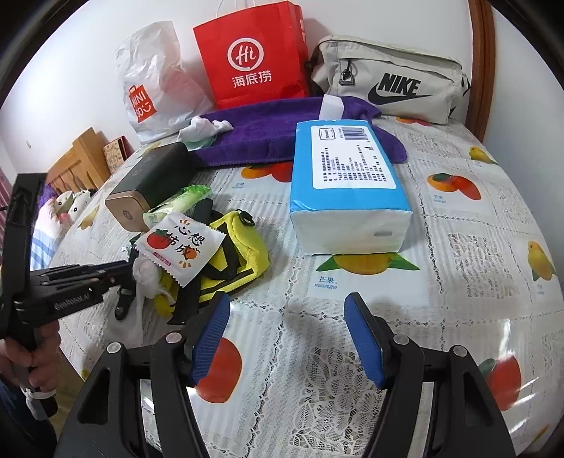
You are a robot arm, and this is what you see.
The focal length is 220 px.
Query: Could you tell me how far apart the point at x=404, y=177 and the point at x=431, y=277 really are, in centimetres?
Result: ~14.0 cm
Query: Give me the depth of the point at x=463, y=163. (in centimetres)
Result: ~24.5 cm
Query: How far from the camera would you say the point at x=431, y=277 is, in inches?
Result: ~5.9 in
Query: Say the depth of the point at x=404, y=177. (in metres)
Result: ~0.235 m
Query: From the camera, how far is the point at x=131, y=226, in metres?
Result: ~0.238 m
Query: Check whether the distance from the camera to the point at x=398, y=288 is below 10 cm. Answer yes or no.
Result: no
